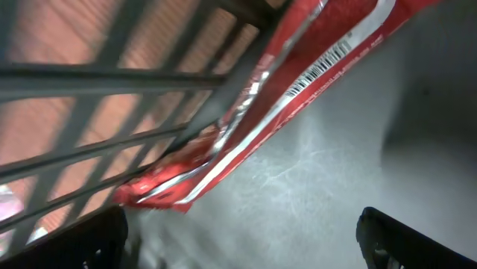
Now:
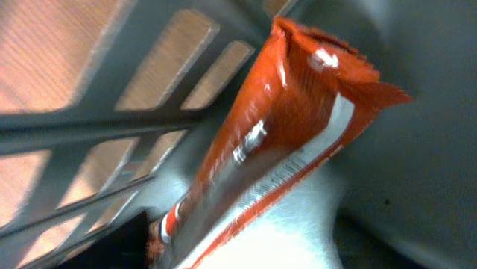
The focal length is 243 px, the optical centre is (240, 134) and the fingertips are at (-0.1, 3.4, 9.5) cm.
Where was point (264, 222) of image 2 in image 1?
[309, 115]
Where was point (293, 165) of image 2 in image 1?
[340, 50]
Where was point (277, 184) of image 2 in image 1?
[326, 69]
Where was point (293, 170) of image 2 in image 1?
[340, 55]
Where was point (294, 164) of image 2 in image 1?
[341, 49]
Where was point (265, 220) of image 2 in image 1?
[308, 113]
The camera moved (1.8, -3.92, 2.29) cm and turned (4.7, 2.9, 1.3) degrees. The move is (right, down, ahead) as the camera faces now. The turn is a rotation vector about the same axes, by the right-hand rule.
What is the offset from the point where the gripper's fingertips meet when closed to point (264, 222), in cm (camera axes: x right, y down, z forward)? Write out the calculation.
Same point in image 1: (309, 115)
Lens distortion: small
Corrected for the turn = (309, 115) rotated by (-4.7, -2.9, -1.3) degrees = (295, 134)
Shift in y = 134 - 222 = -88 px
Pixels from centre = 134 - 134 = 0 px
Depth = (focal length × move down - pixels from centre × move ahead) / shift = (243 × (-3.92) - 0 × 2.29) / (-88) = (-952.56 - 0) / (-88) = -952.56 / (-88) = 10.8 cm
Right of the camera = (x - centre x) × depth / focal length = (264 - 240) × 10.8 / 243 = 1.1 cm
Down from the camera = (y - centre y) × depth / focal length = (222 - 134) × 10.8 / 243 = 3.9 cm
Offset = (right, down, depth) - fingertips = (1.1, 3.9, 10.8) - (-0.1, 3.4, 9.5) = (1.2, 0.5, 1.3) cm
Between the fingers? maybe
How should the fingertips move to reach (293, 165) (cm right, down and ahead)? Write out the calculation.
Same point in image 1: (340, 50)
Lens distortion: small
Corrected for the turn = (340, 50) rotated by (-4.7, -2.9, -1.3) degrees = (322, 71)
Shift in y = 71 - 165 = -94 px
Pixels from centre = 71 - 134 = -63 px
Depth = (focal length × move down - pixels from centre × move ahead) / shift = (243 × (-3.92) - (-63) × 2.29) / (-94) = (-952.56 - (-144.27)) / (-94) = -808.29 / (-94) = 8.6 cm
Right of the camera = (x - centre x) × depth / focal length = (293 - 240) × 8.6 / 243 = 1.9 cm
Down from the camera = (y - centre y) × depth / focal length = (165 - 134) × 8.6 / 243 = 1.1 cm
Offset = (right, down, depth) - fingertips = (1.9, 1.1, 8.6) - (-0.1, 3.4, 9.5) = (2.0, -2.3, -0.9) cm
Between the fingers? no
